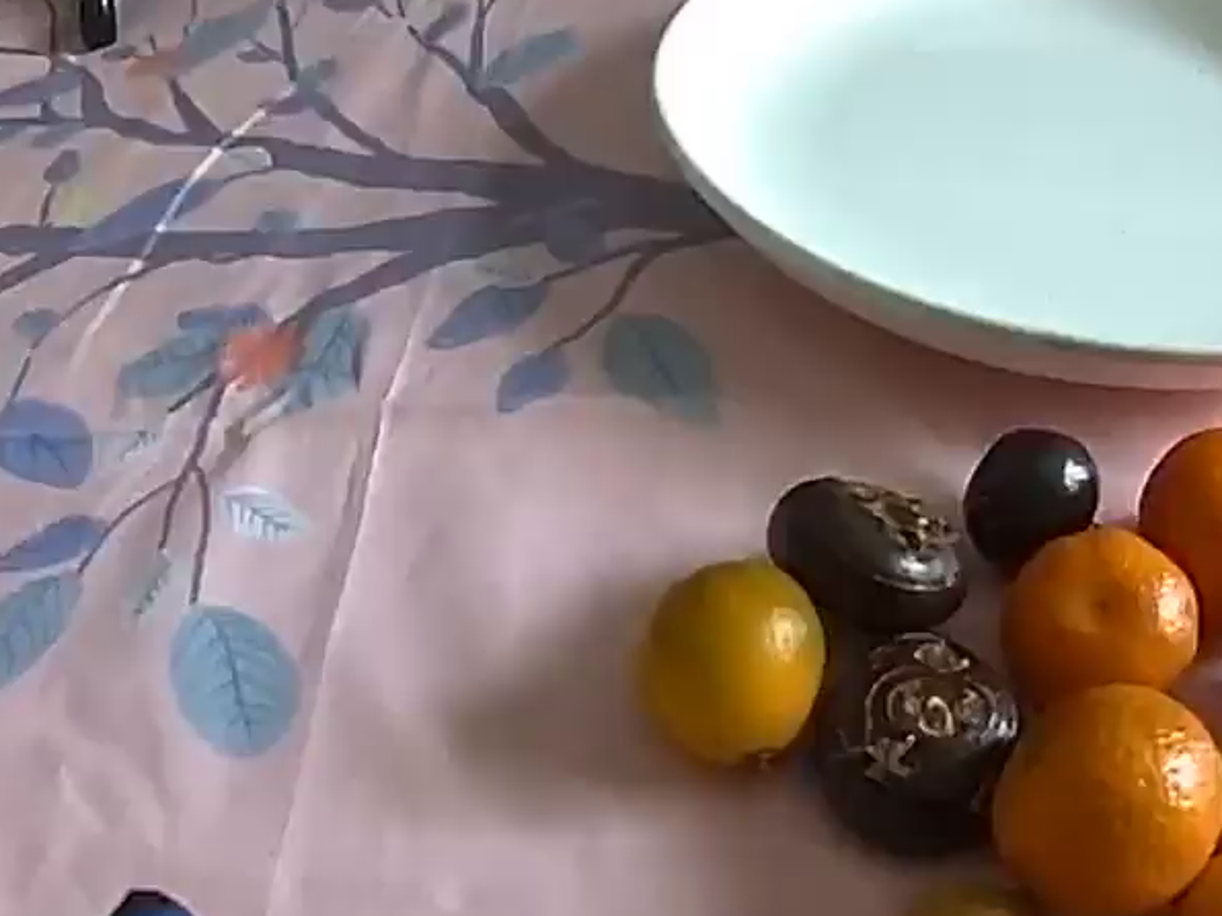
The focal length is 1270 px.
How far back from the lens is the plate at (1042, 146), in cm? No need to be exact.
around 36 centimeters
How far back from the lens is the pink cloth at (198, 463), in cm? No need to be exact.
around 30 centimeters
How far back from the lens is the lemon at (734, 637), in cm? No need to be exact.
around 22 centimeters
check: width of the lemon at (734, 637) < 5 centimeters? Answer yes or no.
yes
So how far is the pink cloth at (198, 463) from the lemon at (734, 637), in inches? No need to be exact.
around 6 inches
